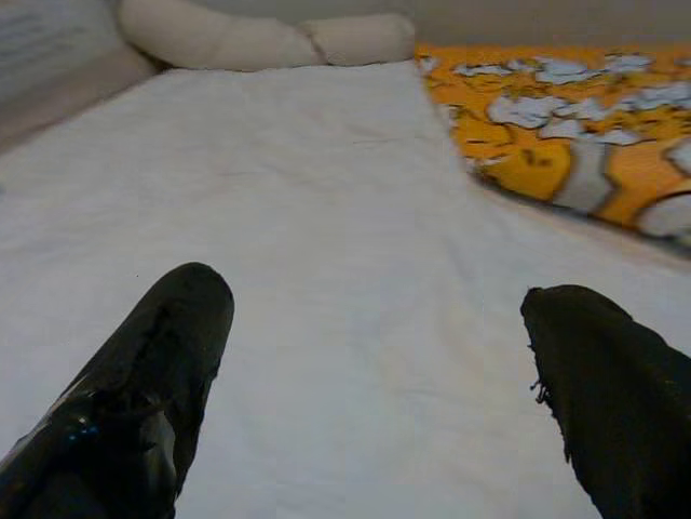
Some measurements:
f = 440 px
I'd like the distance from the camera to the surface at (153, 384). Answer in inches. Digits only.
Answer: 2.6
distance from camera to the surface at (107, 289)? Answer in inches. Digits only.
Answer: 16.3
Please tell me the depth of the surface at (310, 161) as seen from the camera. Answer in inches. Digits only.
Answer: 24.8
how far away is the surface at (609, 374) from the camera in this shot
Answer in inches. Digits only.
Answer: 2.8
distance camera the surface at (553, 122)
Answer in inches. Digits only.
Answer: 26.6
distance camera the surface at (138, 16)
Answer in inches. Digits only.
Answer: 40.9
What distance is the surface at (133, 90) from the camera at? Answer in inches. Digits only.
Answer: 38.2
